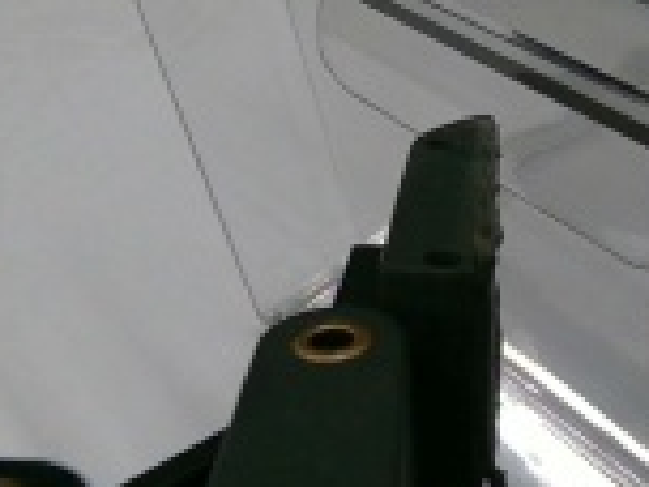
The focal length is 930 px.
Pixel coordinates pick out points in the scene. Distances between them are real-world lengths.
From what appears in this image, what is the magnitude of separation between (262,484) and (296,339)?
0.016m

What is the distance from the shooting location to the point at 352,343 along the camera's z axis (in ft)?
0.242

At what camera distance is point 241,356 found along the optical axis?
21.9cm

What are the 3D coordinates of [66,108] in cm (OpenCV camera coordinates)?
(-7.8, -4.2, 30.5)

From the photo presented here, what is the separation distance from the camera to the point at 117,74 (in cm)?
31.4

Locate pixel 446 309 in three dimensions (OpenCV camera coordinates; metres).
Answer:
(0.010, 0.005, 0.077)

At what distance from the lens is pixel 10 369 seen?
0.232m

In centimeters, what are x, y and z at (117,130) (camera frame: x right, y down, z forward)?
(-6.0, -3.4, 29.2)

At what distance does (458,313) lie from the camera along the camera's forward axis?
7.7 cm

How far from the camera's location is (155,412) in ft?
0.700

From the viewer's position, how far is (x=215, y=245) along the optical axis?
247 millimetres

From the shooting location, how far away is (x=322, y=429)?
64mm

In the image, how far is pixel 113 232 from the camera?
0.848 feet
